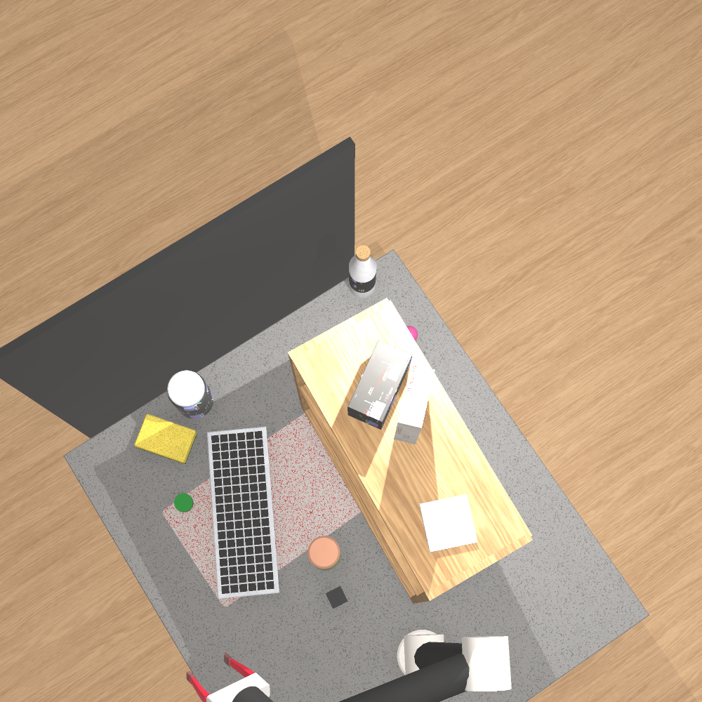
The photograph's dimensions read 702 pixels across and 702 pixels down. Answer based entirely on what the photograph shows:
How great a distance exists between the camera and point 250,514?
2.303m

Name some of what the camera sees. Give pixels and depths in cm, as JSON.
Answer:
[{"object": "box", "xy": [379, 385], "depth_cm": 178.3}, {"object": "sponge", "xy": [166, 439], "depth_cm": 232.8}]

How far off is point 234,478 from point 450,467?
2.147ft

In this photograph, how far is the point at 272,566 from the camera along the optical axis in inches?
89.77

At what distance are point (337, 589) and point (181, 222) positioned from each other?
141.2cm

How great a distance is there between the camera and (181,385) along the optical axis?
88.42 inches

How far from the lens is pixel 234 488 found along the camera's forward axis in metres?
2.317

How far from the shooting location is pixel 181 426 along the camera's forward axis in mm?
2334

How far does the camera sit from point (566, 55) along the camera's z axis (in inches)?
132.40

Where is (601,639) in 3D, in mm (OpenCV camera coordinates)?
(527, 608, 2257)

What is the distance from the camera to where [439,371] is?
239.5cm

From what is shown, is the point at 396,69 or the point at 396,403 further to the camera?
the point at 396,69

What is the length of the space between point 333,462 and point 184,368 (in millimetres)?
794

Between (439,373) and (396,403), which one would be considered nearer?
(396,403)

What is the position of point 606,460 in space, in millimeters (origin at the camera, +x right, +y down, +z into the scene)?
(728, 313, 3060)

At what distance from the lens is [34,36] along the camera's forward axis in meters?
3.383

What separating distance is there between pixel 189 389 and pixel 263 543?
367 mm

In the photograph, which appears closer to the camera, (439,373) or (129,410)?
(439,373)
